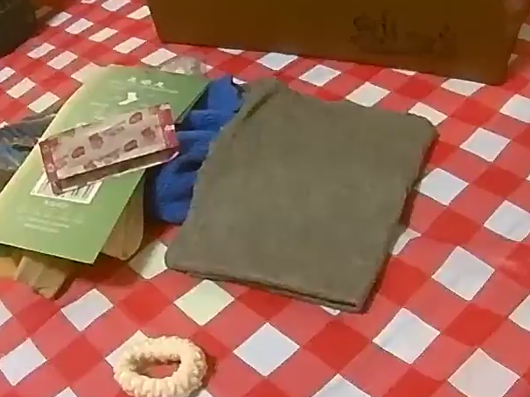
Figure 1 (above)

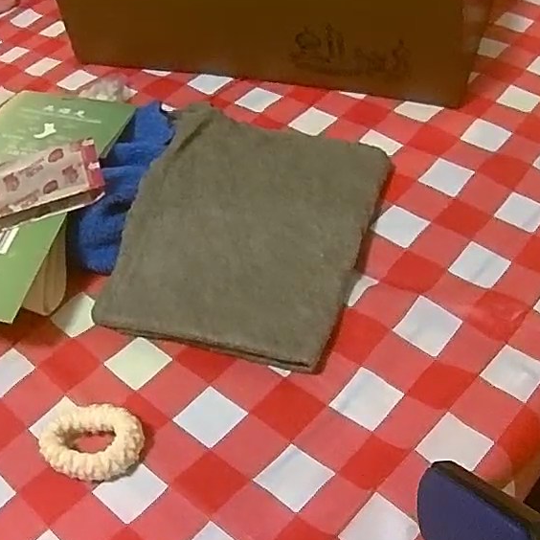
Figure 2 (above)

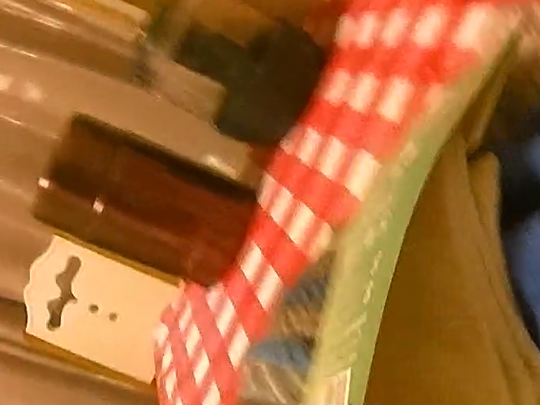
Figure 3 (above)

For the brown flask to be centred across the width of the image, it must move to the right.
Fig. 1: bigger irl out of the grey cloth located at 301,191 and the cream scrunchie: the grey cloth
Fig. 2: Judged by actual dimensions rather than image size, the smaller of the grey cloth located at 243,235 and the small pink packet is the small pink packet.
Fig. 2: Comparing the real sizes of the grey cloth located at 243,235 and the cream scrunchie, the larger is the grey cloth.
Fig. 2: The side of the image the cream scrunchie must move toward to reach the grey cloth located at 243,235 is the right.
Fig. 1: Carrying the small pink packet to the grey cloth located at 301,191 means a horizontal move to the right in the frame.
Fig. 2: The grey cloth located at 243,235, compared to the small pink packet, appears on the right side in the image.
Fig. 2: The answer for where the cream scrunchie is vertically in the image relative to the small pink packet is down.
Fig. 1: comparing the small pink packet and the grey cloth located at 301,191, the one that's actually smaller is the small pink packet.
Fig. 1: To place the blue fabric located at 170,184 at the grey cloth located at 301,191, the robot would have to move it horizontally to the right in the image.
